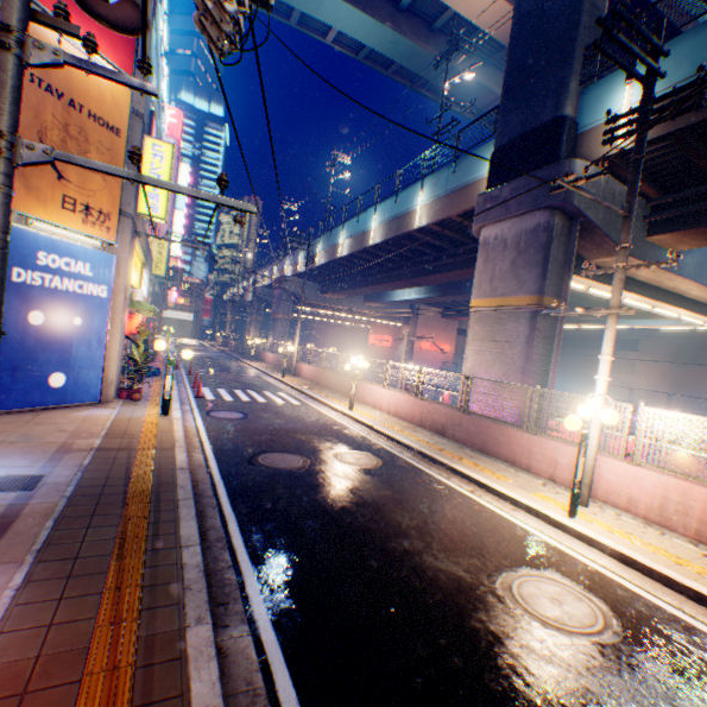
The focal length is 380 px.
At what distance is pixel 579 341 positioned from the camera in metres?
55.6

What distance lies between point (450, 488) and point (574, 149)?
1158cm

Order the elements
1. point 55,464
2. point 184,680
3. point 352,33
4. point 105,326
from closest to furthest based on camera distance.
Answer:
point 184,680, point 55,464, point 105,326, point 352,33

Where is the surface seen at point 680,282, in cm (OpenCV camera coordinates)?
(1315, -285, 1536)

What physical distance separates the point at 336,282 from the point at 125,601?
3580 centimetres

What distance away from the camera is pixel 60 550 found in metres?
4.21

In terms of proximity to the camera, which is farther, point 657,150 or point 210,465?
point 657,150

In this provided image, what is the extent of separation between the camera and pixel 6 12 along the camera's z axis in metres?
3.52

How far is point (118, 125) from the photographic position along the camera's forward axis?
10763 mm

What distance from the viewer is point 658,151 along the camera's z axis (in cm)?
1140

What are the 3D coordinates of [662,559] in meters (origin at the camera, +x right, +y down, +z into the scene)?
(4.90, 3.27, 5.95)

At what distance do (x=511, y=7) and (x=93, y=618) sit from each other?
102ft

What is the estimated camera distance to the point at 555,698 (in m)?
3.36

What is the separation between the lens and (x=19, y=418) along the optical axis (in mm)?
8889

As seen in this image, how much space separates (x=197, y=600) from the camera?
3712 mm

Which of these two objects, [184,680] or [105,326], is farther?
[105,326]

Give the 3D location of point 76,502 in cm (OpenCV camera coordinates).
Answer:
(-393, 211, 535)

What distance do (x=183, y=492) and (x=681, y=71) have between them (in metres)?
15.2

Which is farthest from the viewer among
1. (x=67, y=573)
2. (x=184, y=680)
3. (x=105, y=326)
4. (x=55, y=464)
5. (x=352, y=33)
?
(x=352, y=33)

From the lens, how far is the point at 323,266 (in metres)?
33.9

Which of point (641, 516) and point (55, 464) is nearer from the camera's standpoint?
point (55, 464)

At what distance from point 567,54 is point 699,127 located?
4.79 meters

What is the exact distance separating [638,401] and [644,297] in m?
39.0
